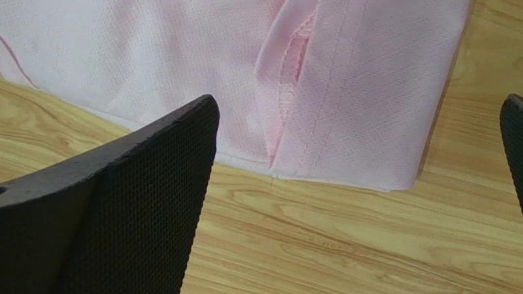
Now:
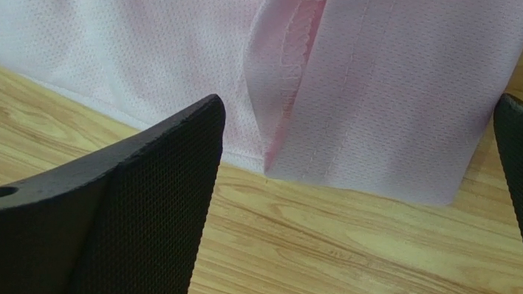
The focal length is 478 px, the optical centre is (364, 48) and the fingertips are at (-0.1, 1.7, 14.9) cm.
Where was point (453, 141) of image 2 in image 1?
[407, 138]
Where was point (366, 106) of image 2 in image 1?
[341, 111]
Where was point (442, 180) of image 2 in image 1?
[402, 170]
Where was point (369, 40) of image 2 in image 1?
[340, 63]
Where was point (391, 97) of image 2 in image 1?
[359, 103]
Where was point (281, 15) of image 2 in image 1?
[278, 49]
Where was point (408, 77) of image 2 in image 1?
[371, 89]
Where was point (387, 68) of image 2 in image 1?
[355, 83]
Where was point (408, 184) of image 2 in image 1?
[377, 174]
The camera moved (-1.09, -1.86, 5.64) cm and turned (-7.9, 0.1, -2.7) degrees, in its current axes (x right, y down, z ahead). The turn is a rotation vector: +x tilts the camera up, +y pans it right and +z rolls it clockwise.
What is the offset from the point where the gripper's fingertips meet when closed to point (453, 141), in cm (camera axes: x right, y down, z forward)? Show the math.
Match in image 1: (407, 138)
Lens distortion: small
With the camera's turn undone = (407, 138) rotated by (7.9, -0.1, 2.7) degrees = (403, 73)
Disparity in y = 73 - 141 = -68 px
Pixels from centre = 73 - 48 = 25 px
Depth = (focal length * move down - pixels from centre * move ahead) / disparity = (478 * (-1.86) - 25 * 5.64) / (-68) = (-889.08 - 141) / (-68) = -1030.08 / (-68) = 15.1 cm
Right of the camera = (x - centre x) * depth / focal length = (453 - 364) * 15.1 / 478 = 2.8 cm
Down from the camera = (y - centre y) * depth / focal length = (141 - 48) * 15.1 / 478 = 2.9 cm
Offset = (right, down, depth) - fingertips = (2.8, 2.9, 15.1) - (-0.1, 1.7, 14.9) = (2.9, 1.2, 0.2) cm
Is that point where the fingertips would close? maybe
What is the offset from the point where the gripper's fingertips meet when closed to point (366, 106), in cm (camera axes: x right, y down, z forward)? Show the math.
Match in image 1: (341, 111)
Lens distortion: small
With the camera's turn undone = (341, 111) rotated by (7.9, -0.1, 2.7) degrees = (339, 44)
Disparity in y = 44 - 106 = -62 px
Pixels from centre = 44 - 48 = -4 px
Depth = (focal length * move down - pixels from centre * move ahead) / disparity = (478 * (-1.86) - (-4) * 5.64) / (-62) = (-889.08 - (-22.56)) / (-62) = -866.52 / (-62) = 14.0 cm
Right of the camera = (x - centre x) * depth / focal length = (366 - 364) * 14.0 / 478 = 0.1 cm
Down from the camera = (y - centre y) * depth / focal length = (106 - 48) * 14.0 / 478 = 1.7 cm
Offset = (right, down, depth) - fingertips = (0.1, 1.7, 14.0) - (-0.1, 1.7, 14.9) = (0.2, 0.0, -0.9) cm
Is that point where the fingertips would close? yes
